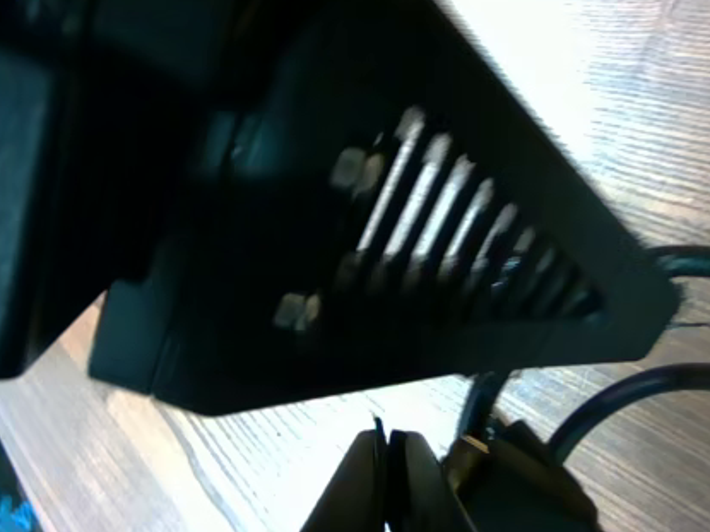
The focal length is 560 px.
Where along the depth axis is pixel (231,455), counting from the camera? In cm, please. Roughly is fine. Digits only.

35

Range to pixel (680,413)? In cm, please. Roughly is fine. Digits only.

19

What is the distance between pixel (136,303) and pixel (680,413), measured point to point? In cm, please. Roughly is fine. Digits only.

19

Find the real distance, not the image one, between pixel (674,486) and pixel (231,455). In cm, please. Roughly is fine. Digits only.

25

